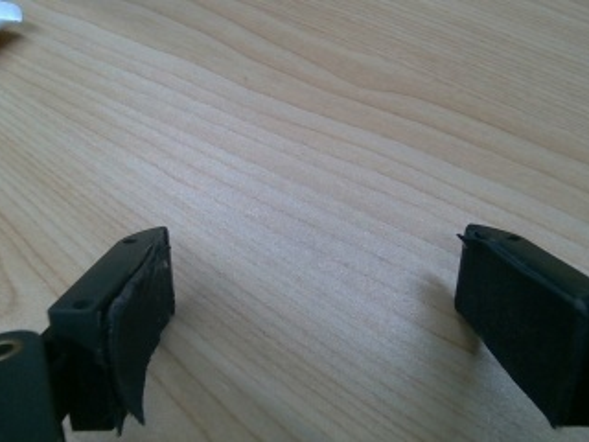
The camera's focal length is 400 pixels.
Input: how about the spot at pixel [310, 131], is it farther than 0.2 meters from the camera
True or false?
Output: false
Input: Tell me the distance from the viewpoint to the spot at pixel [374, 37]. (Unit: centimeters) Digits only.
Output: 15.9
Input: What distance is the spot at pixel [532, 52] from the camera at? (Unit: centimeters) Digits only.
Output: 15.6
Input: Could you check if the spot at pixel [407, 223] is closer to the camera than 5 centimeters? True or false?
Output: false
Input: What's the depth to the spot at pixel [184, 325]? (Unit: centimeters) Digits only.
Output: 10.2
